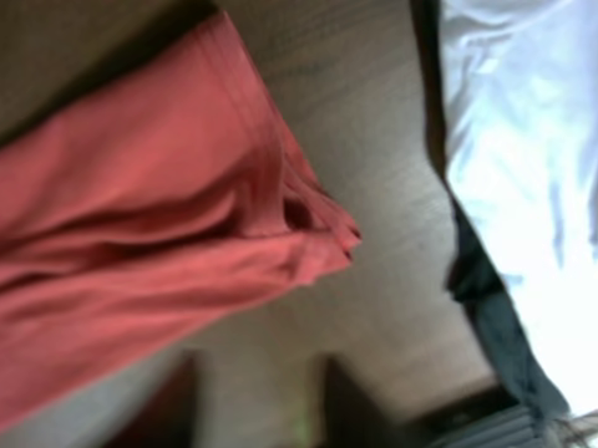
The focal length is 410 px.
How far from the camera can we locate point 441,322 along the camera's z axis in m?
0.314

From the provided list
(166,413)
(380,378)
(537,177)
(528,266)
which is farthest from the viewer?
(380,378)

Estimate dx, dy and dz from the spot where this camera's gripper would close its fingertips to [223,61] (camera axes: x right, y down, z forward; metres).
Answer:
(-0.027, -0.113, 0.099)

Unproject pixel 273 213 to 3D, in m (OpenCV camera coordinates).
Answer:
(-0.015, -0.006, 0.234)

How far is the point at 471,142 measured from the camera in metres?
0.225

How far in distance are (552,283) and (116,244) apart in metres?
0.293

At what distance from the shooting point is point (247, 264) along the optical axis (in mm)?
257

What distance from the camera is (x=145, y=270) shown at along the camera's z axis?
248 millimetres

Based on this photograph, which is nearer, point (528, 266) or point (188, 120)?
point (188, 120)

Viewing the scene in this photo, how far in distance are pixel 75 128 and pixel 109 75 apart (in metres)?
0.034

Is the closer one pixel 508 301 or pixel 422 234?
pixel 422 234

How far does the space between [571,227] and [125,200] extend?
0.276m

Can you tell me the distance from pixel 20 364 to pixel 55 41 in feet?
0.749

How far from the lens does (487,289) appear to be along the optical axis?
29.2 centimetres

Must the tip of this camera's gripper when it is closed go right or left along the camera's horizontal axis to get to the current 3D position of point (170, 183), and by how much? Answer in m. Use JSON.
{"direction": "left", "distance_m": 0.063}

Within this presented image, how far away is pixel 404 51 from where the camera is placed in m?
0.209

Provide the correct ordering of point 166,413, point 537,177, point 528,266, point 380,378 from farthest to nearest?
point 380,378
point 528,266
point 537,177
point 166,413

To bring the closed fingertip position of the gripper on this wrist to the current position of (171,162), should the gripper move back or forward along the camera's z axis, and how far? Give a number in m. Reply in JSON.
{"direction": "forward", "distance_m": 0.121}

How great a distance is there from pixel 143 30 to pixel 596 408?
481 mm

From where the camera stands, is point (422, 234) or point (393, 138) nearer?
point (393, 138)

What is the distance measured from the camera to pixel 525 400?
1.184 feet

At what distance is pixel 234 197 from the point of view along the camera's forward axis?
23.2 cm

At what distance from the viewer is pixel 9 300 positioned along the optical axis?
0.245 m

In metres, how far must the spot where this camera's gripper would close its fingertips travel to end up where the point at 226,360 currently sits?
0.224

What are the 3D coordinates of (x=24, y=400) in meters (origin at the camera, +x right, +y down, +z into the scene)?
(-0.213, 0.137, 0.292)

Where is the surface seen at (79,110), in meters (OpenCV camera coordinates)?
(-0.112, -0.058, 0.195)

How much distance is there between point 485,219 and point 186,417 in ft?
0.749
